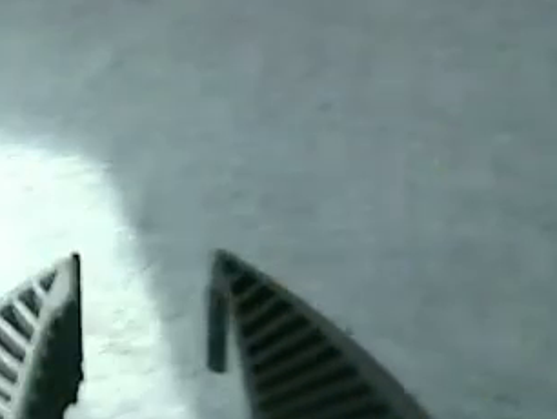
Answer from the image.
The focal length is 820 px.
<question>Tell me the distance from the viewpoint to the point at (526, 184). Tell me briefly.</question>
<answer>Maybe 30.7 centimetres.</answer>
<question>If I'm looking through this camera, how far away is the point at (50, 57)? Tell me briefly.</question>
<answer>37.0 centimetres from the camera.</answer>
<question>I want to know how far the point at (268, 387) is from the camera. Tell me briefly.</question>
<answer>I'd say 10.3 centimetres.</answer>
